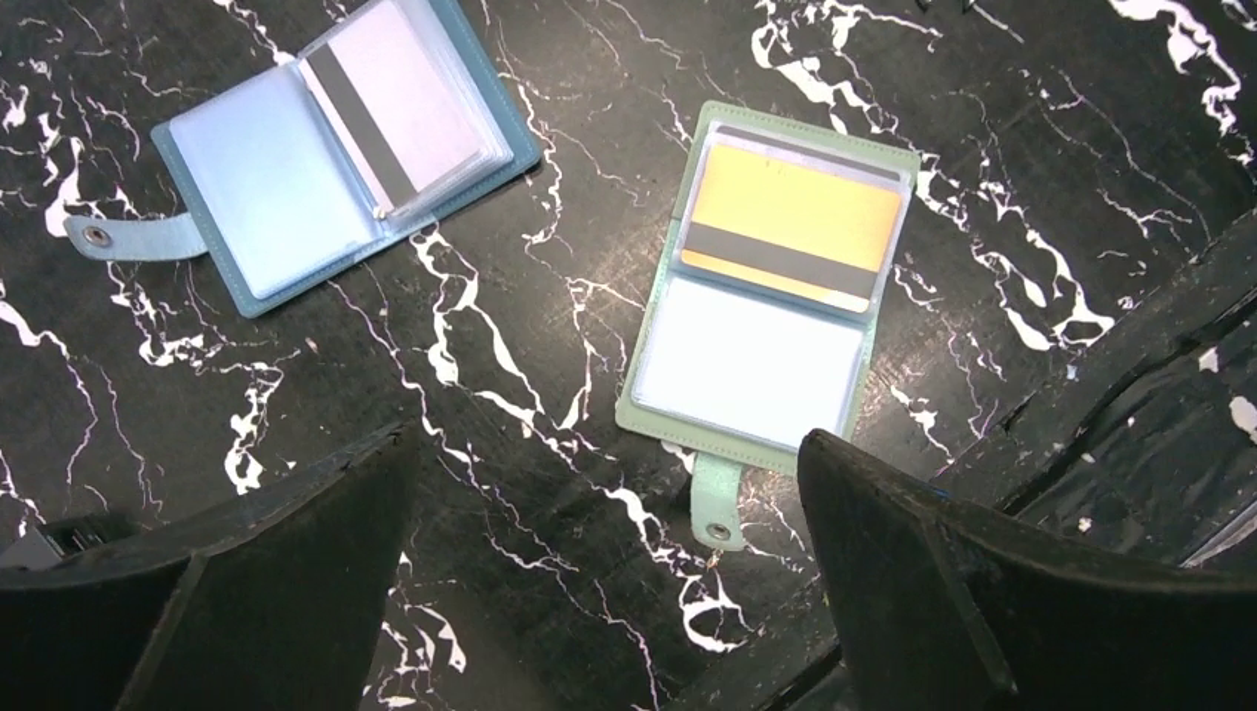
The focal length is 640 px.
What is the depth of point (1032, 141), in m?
0.345
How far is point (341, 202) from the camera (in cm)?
33.0
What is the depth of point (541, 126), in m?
0.347
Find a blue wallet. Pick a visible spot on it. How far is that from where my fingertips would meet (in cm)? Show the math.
Where the fingertips would meet: pixel (606, 438), depth ≈ 14.9 cm
Blue wallet: pixel (372, 132), depth ≈ 33.1 cm
Forward = object depth - fingertip depth = 33.1 - 14.9 = 18.2 cm
Right of the fingertips ≈ -12.5 cm
Down from the fingertips ≈ -13.7 cm
Straight-line distance = √(forward² + right² + down²) = √(18.2² + (-12.5)² + (-13.7)²) = 26.0 cm
